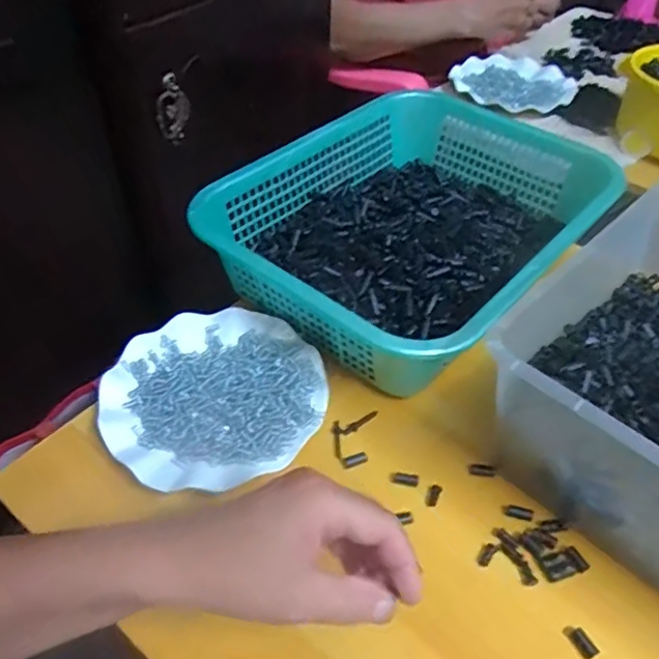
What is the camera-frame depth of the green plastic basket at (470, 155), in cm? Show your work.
Edge pixels: (322, 349), (545, 130)
True size across the view ~ 32.3 cm
Apparent size = sqrt((545 - 322)**2 + (349 - 130)**2) = 313 px
Focal length ~ 600 px
Depth = focal length * true size / apparent size = 600 * 32.3 / 313 = 61.9 cm
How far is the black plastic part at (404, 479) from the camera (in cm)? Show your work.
Edge pixels: (390, 477), (419, 481)
True size across the view ~ 2.3 cm
Apparent size = sqrt((419 - 390)**2 + (481 - 477)**2) = 29 px
Depth = focal length * true size / apparent size = 600 * 2.3 / 29 = 47.6 cm
